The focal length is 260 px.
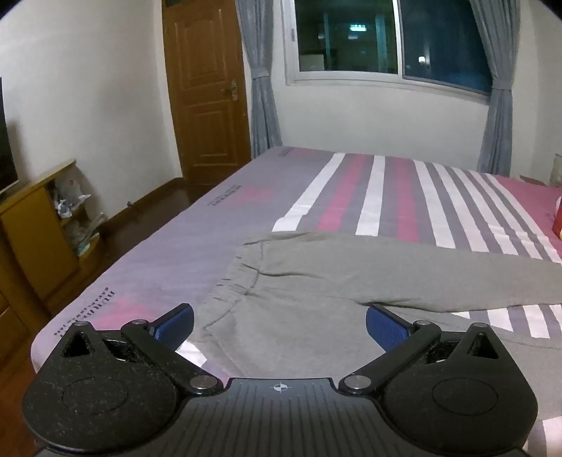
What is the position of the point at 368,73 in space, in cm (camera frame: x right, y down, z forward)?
(65.0, -126.9, 158.5)

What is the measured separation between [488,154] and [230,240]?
1.98m

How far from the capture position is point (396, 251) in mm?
557

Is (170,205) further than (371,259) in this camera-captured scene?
Yes

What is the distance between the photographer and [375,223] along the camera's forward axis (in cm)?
66.7

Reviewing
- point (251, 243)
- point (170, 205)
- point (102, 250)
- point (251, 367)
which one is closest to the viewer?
point (251, 367)

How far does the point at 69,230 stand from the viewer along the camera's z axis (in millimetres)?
1352

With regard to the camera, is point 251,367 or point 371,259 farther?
point 371,259

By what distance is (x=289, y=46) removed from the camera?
5.357 feet

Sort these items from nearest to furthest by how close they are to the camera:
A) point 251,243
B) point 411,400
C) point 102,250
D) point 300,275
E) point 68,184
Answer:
point 411,400 < point 300,275 < point 251,243 < point 68,184 < point 102,250

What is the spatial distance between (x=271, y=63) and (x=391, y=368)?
7.193ft

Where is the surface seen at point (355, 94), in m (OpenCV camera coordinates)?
(0.558, -1.129, 1.692)

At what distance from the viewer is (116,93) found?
1.61 m

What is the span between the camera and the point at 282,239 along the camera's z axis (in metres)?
0.63

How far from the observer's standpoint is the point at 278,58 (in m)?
1.70

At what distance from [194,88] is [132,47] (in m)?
0.76

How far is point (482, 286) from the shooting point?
432 millimetres

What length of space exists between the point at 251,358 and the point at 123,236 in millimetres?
1928

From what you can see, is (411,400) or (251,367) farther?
(251,367)

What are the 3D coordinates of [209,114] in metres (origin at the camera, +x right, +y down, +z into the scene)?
(-0.653, -1.178, 2.114)

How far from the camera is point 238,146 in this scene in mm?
2198

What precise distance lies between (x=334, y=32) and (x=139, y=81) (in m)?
1.72

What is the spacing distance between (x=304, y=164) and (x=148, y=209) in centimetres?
171.5
